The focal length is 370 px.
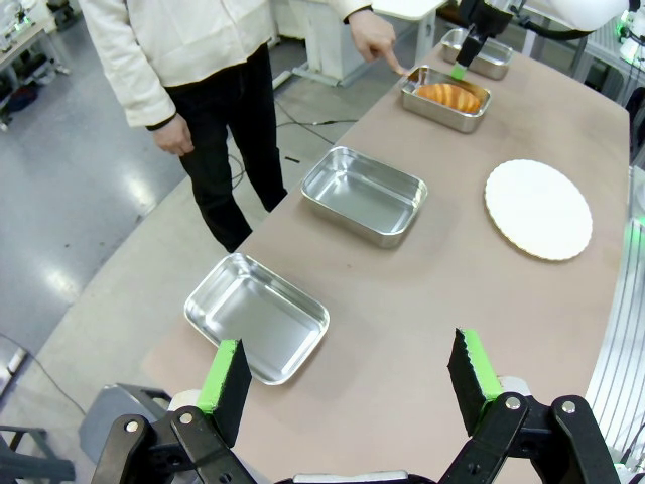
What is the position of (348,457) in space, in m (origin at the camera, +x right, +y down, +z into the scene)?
(0.034, 0.273, 0.422)

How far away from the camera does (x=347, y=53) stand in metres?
2.130

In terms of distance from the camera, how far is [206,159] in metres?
1.065

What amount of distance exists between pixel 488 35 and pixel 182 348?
2.389 feet

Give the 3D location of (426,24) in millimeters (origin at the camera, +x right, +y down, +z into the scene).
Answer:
(418, -891, 1236)

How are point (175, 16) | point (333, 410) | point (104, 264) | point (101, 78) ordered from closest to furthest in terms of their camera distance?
point (333, 410) → point (175, 16) → point (104, 264) → point (101, 78)

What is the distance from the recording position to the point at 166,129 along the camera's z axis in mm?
738

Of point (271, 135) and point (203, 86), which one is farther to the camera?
point (271, 135)

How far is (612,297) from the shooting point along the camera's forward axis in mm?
492

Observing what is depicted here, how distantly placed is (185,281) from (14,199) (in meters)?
1.784

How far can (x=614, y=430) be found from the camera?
48.7 centimetres

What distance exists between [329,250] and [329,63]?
80.57 inches

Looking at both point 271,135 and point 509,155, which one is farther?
point 271,135

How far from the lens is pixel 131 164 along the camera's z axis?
6.678ft

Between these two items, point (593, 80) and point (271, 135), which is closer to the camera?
point (271, 135)

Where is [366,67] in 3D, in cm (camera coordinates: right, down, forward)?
(30.9, -126.8, 235.1)

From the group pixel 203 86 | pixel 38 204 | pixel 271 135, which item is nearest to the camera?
pixel 203 86

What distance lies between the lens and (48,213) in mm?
1917

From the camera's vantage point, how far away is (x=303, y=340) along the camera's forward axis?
0.507 meters

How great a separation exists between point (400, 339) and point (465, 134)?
0.456m

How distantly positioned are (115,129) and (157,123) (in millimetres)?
2000

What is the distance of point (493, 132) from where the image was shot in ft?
2.296

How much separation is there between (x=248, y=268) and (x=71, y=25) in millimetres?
5872
